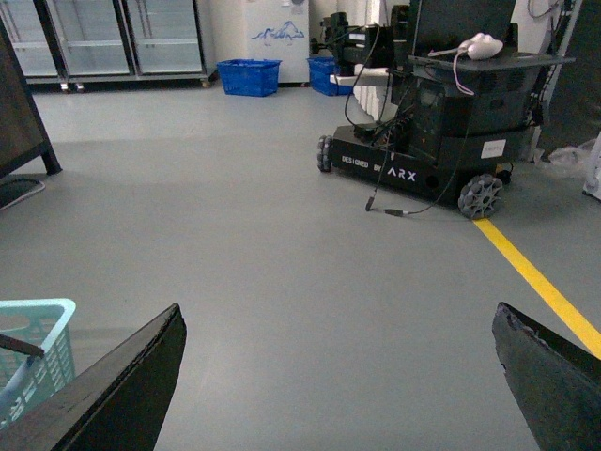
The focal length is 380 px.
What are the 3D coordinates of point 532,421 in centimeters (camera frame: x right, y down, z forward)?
(5.2, 4.3, 8.3)

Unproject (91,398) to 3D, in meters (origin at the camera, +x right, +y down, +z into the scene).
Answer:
(-0.037, 0.030, 0.066)

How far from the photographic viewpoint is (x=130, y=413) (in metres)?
0.075

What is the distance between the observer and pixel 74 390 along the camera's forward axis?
0.068m

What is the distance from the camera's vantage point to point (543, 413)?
0.082 meters

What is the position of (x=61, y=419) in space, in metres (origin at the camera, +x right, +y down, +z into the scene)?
(-0.040, 0.032, 0.062)

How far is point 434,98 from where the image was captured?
4.043 ft

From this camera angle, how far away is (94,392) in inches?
2.64

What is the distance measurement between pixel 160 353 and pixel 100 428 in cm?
2.0

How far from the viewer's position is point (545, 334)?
84mm

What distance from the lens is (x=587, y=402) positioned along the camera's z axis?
2.78 inches

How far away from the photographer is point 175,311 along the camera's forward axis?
0.303ft

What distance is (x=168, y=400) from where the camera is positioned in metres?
0.089
